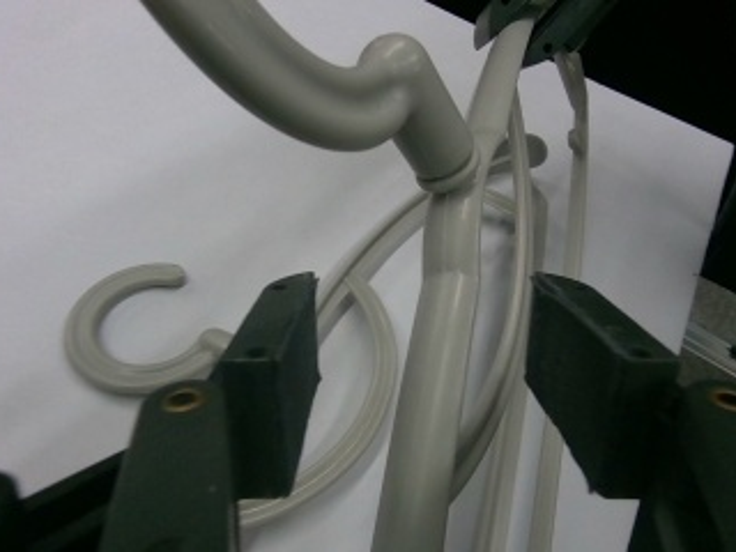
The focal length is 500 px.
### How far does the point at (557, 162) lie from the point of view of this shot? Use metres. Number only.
0.360

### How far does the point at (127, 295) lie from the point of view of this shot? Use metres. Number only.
0.222

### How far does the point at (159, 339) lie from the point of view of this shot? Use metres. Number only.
0.213

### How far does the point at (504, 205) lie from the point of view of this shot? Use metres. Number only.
0.311

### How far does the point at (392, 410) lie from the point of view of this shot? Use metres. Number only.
0.213

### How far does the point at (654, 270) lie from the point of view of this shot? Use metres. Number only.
0.307

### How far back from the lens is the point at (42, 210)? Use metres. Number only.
0.244

